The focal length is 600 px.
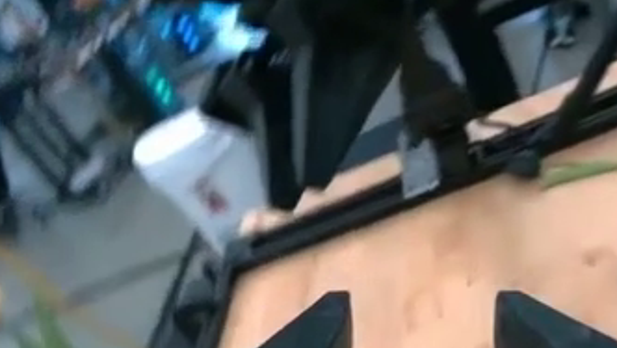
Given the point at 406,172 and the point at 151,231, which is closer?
the point at 406,172

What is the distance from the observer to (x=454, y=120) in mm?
782

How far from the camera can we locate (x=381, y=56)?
0.259m

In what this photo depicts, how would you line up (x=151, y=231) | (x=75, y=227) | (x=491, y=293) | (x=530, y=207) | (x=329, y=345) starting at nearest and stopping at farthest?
(x=329, y=345) < (x=491, y=293) < (x=530, y=207) < (x=151, y=231) < (x=75, y=227)

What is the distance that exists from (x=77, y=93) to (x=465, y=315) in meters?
5.249

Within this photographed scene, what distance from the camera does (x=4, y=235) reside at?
5268mm

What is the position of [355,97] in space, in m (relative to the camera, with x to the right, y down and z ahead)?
(0.020, -0.032, 0.256)

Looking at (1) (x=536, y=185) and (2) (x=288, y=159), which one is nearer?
(2) (x=288, y=159)

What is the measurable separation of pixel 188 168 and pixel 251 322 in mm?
2001

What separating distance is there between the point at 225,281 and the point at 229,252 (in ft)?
0.253

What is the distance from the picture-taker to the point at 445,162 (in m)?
0.822

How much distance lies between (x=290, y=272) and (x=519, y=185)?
0.335 meters

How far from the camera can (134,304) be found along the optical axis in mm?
3187

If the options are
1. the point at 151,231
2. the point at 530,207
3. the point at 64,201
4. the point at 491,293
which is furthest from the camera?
the point at 64,201

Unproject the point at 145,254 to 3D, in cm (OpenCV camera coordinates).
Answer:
(-94.9, 47.8, 365.0)

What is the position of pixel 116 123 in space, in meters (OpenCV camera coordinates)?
(-1.602, -0.410, 5.328)

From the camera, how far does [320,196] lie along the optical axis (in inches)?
38.59

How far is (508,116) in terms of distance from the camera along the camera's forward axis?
0.901 meters

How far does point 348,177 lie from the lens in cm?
99.0

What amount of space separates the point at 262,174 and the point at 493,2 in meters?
1.053

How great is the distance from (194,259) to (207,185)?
65.5 centimetres

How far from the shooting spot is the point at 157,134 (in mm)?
2925
